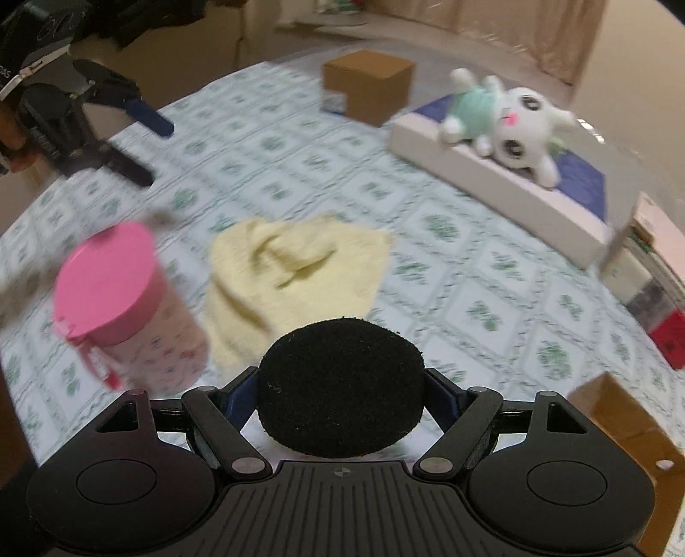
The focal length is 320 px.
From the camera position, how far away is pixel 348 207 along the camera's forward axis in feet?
1.302

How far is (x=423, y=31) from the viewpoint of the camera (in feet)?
4.139

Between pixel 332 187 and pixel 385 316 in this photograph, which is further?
pixel 332 187

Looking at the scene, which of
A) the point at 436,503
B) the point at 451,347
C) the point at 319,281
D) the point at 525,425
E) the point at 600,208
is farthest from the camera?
the point at 600,208

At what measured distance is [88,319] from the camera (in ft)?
0.496

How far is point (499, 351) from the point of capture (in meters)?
0.298

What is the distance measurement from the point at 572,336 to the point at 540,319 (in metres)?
0.051

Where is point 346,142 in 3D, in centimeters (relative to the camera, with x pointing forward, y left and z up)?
(48.2, -0.9, 25.3)

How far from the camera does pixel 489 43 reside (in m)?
1.272

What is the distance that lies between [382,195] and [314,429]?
14.02 inches

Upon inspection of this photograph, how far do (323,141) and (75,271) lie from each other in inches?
16.61

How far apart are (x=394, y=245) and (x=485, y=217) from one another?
0.149m

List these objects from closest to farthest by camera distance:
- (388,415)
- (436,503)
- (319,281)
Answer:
(436,503)
(388,415)
(319,281)

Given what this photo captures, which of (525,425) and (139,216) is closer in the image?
(525,425)

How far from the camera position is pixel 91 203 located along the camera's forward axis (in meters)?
0.387

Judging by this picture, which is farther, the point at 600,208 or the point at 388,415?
the point at 600,208

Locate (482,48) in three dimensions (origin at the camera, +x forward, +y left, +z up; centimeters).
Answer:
(121.9, -76.3, 134.5)

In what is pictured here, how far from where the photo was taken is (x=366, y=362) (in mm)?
128

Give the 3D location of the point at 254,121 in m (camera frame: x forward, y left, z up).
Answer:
(0.510, 0.158, 0.322)

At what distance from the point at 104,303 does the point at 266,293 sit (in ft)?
0.475

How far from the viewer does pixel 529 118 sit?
12.49 inches

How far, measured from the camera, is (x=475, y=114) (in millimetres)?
359

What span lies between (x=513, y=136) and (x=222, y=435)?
0.444m
